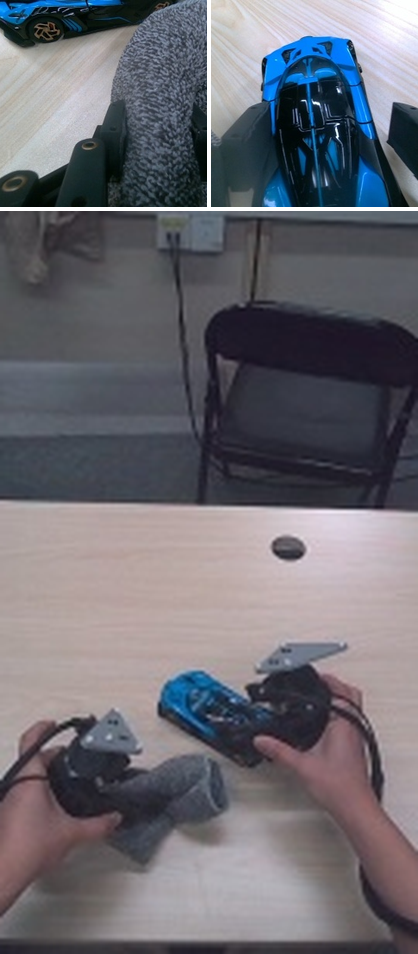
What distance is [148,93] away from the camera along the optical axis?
73 millimetres

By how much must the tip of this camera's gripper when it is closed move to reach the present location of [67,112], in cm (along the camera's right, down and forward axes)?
(-5.0, -0.2, 1.5)

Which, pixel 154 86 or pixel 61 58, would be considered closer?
pixel 154 86

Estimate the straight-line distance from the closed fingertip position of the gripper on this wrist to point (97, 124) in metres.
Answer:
0.03

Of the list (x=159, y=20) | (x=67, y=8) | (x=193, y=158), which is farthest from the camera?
(x=67, y=8)

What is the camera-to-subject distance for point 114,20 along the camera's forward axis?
14.4 cm

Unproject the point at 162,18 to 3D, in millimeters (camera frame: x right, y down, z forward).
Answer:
(27, -40, 84)

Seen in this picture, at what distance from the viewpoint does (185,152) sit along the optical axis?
0.205 feet

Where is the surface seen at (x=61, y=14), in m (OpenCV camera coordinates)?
(-0.027, -0.059, 0.128)

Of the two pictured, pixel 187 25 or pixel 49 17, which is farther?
pixel 49 17

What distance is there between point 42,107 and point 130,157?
0.08m

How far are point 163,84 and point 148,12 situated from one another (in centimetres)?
9.8

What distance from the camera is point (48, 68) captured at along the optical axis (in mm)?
138

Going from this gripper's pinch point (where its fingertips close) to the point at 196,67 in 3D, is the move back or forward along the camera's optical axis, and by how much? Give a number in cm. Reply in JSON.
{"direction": "back", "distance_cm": 3.3}

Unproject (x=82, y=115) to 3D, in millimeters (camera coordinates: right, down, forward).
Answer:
(-13, 8, 124)

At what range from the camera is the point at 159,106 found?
2.73 inches

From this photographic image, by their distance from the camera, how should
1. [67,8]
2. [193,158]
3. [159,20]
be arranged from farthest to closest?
[67,8]
[159,20]
[193,158]

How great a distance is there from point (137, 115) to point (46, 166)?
6.7 centimetres

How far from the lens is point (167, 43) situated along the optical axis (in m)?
0.08

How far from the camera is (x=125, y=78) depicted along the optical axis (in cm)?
8.6

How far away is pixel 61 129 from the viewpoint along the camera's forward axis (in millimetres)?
120

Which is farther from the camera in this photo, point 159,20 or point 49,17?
point 49,17

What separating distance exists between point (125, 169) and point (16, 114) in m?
0.09

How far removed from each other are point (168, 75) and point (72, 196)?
2.14 inches

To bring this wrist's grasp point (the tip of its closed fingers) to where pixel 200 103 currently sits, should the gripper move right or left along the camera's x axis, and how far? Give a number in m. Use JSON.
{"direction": "right", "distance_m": 0.022}

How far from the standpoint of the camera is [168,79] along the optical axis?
2.86 inches
